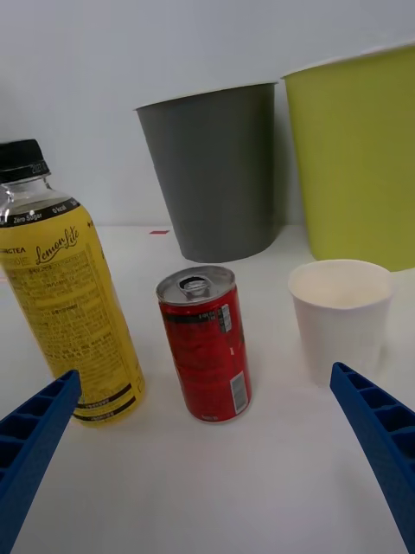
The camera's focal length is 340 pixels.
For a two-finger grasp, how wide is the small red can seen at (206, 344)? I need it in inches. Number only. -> 2.0
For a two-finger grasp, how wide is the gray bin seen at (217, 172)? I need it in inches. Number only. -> 6.6
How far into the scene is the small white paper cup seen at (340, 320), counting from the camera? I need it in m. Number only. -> 0.213
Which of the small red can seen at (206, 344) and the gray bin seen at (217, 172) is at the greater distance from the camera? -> gray bin
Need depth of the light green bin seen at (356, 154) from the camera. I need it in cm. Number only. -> 34.8
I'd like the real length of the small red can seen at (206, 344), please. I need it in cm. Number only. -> 11.0
